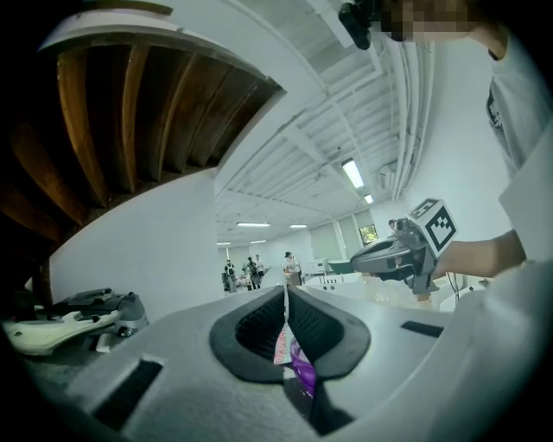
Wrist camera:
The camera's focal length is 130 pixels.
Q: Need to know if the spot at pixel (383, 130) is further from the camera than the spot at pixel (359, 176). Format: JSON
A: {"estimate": false}
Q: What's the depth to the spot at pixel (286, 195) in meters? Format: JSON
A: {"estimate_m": 3.2}
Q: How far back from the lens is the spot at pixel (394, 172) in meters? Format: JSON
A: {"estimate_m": 2.3}
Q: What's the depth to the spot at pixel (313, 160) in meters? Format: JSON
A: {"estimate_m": 2.0}
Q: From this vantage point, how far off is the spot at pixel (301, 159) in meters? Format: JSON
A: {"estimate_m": 2.0}
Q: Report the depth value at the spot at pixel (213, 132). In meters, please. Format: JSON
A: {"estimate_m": 1.0}
